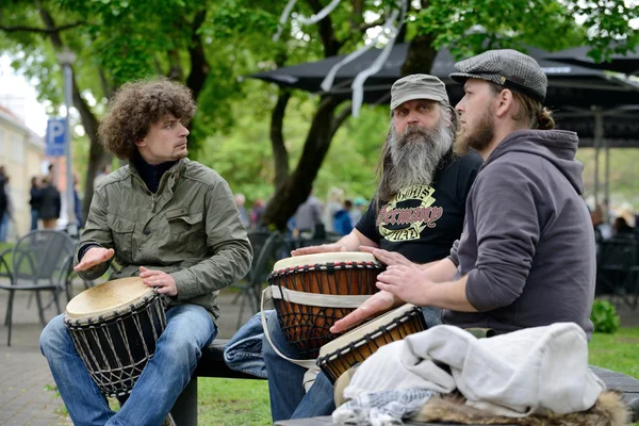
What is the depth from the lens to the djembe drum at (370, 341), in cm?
334.0
